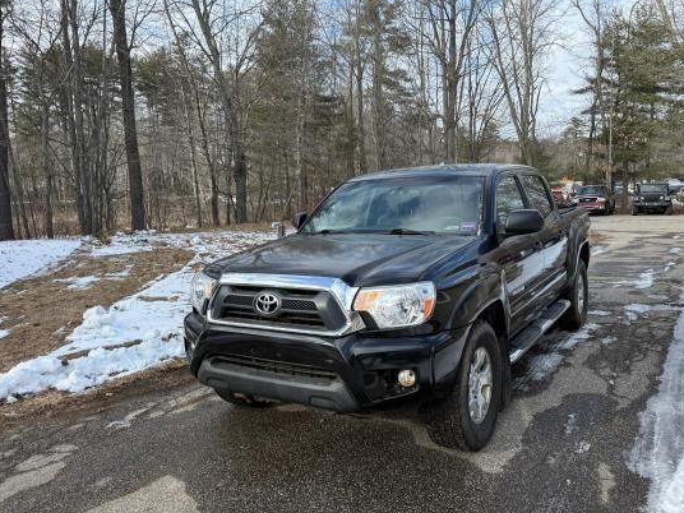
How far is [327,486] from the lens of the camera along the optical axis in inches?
117

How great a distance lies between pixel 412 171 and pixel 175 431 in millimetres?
2722

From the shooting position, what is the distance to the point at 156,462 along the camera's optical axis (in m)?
3.30

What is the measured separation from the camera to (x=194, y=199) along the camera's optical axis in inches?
1479

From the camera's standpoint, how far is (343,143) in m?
32.2

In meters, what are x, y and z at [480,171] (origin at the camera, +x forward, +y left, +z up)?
(4.24, -1.10, 0.68)

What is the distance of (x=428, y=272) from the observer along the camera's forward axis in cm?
291

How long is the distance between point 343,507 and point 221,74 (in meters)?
19.4

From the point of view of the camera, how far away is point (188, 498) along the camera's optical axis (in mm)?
2906

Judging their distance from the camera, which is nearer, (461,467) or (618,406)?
(461,467)

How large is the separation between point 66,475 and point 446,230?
2835 millimetres

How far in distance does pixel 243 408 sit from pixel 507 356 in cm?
192

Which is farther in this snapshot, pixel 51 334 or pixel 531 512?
pixel 51 334

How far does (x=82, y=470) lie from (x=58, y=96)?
1759 cm

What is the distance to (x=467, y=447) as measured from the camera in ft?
10.2

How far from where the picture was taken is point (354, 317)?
2808mm

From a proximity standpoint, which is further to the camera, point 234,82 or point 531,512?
point 234,82

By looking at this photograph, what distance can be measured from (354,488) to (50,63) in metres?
19.0

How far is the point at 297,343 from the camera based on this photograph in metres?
2.82

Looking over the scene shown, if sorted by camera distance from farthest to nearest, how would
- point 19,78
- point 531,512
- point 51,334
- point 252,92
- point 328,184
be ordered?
1. point 328,184
2. point 252,92
3. point 19,78
4. point 51,334
5. point 531,512

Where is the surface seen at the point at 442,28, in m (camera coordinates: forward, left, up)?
(18.38, -3.47, 7.89)

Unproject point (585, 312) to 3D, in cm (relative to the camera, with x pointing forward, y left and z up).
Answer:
(607, -277, -63)

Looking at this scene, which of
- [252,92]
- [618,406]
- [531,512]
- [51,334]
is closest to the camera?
[531,512]
